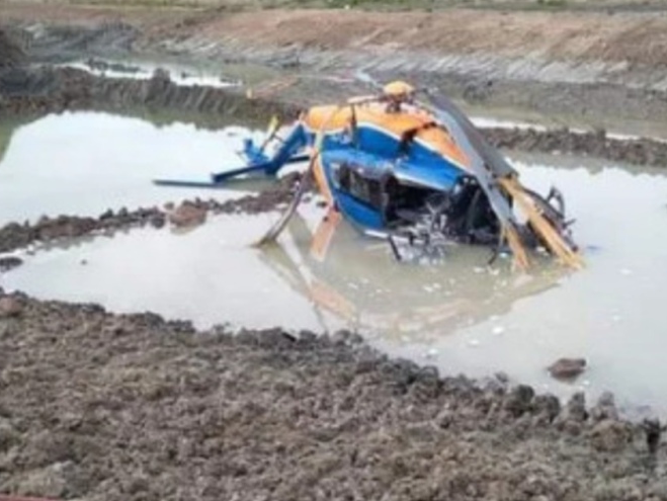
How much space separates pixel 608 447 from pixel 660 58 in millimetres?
19329

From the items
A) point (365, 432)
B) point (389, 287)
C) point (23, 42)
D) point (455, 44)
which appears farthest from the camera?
point (23, 42)

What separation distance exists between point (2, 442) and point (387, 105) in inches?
308

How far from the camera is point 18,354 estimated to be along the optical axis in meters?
9.91

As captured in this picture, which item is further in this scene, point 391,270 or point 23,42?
point 23,42

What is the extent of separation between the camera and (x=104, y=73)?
34.1 meters

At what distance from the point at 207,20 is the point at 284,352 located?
31.4 m

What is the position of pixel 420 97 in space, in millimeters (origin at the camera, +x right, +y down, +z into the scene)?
(997, -1751, 14939)

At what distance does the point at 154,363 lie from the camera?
380 inches

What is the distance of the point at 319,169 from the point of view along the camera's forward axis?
14.9 metres

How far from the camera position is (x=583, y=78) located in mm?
26782

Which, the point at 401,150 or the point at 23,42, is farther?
the point at 23,42

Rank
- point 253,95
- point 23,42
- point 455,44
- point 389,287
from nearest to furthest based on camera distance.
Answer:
point 389,287 < point 253,95 < point 455,44 < point 23,42

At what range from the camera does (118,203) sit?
16743 mm

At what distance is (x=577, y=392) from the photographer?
958cm

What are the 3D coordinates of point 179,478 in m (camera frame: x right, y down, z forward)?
(-0.87, 1.29, 7.36)

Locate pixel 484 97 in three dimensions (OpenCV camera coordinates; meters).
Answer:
(3.06, -3.10, 26.47)

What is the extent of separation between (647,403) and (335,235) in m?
5.99

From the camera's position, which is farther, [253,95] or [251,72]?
[251,72]

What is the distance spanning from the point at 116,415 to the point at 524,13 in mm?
25359

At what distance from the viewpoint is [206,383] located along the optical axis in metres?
9.11

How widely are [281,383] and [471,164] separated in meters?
4.96

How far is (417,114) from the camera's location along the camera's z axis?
1440 centimetres
